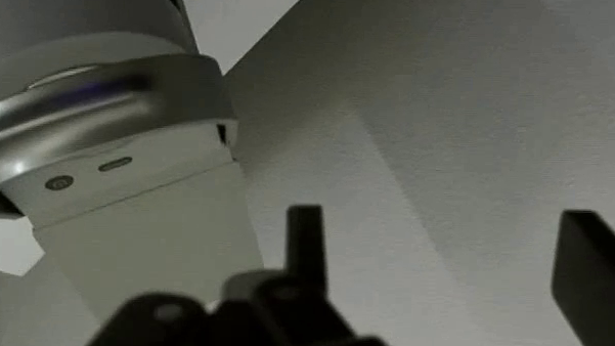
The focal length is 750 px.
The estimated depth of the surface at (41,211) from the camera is 366 mm.
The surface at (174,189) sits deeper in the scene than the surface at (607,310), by 247 mm.
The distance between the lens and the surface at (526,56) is 779 mm.
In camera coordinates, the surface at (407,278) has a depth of 776 mm.
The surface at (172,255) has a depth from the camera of 439 mm.
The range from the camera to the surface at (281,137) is 953 mm.
